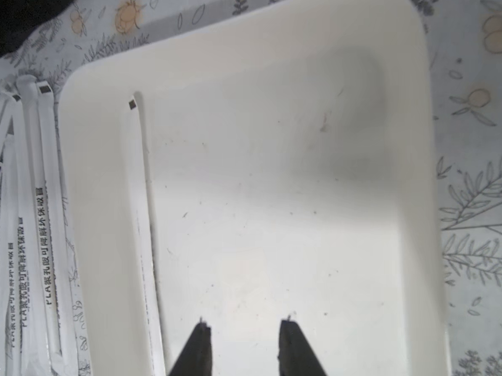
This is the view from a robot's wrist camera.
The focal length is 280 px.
the storage box at <282, 164> left or right of hand:
Right.
the storage box at <282, 164> depth (from camera):
16 centimeters.
the single straw at <142, 208> distance along gripper axis:
10 centimeters.
Wrist camera up/down from the gripper axis toward the storage box at <282, 164>:
Up.
the single straw at <142, 208> L/R of the jaws:
Left.
